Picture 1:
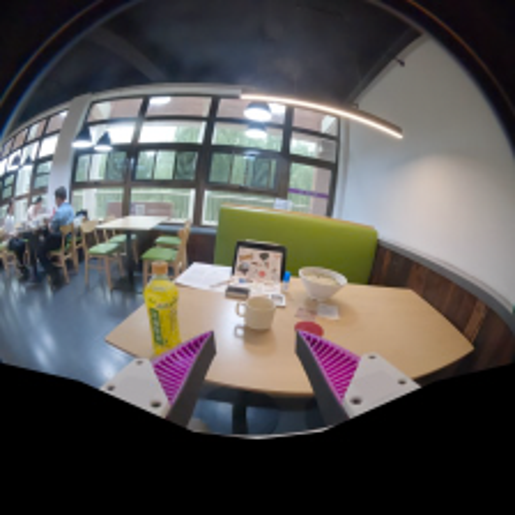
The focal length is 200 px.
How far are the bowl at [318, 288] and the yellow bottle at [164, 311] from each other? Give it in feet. 1.8 ft.
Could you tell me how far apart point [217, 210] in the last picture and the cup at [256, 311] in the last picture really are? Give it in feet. 10.1 ft.
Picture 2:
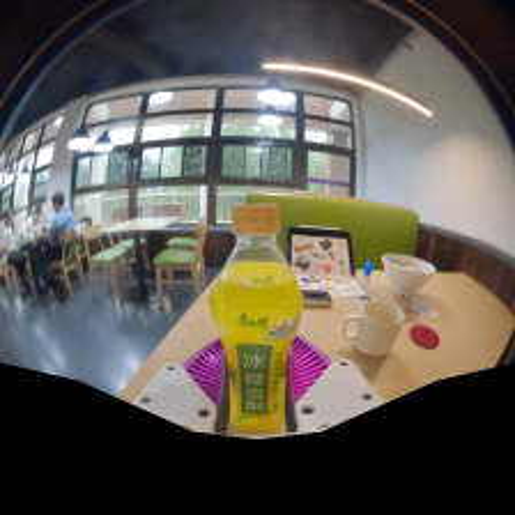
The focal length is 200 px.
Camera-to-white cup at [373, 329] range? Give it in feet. 0.8 ft.
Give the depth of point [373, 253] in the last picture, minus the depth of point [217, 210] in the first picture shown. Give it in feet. -6.9 ft.
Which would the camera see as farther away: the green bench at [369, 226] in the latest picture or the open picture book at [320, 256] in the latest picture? The green bench.
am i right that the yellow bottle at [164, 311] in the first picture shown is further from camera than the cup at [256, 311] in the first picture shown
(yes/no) No.
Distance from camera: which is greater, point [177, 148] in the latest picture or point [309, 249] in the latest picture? Point [177, 148] in the latest picture.
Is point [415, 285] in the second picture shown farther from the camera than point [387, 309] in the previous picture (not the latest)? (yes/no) No.
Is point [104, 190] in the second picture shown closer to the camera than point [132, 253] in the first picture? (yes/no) No.
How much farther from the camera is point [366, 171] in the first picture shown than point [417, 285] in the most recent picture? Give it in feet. 5.9 ft.
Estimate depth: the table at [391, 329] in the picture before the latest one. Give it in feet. 1.9 ft.
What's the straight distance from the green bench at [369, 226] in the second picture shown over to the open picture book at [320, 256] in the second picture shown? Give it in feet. 2.5 ft.
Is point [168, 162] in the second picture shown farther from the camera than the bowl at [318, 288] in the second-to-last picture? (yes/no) Yes.
